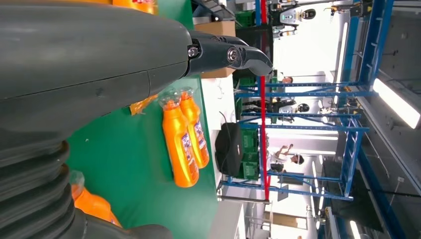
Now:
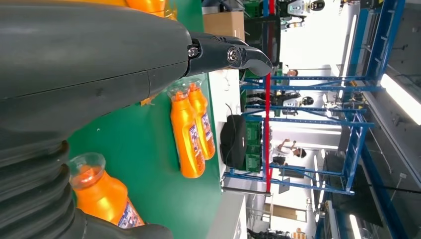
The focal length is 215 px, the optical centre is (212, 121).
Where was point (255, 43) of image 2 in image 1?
hidden
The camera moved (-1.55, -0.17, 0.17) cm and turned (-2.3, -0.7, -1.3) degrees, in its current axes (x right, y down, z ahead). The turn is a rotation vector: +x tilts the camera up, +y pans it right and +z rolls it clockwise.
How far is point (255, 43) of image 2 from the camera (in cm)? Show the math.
Match in image 1: hidden, so can't triangulate
Depth by eye ≈ 192.2 cm
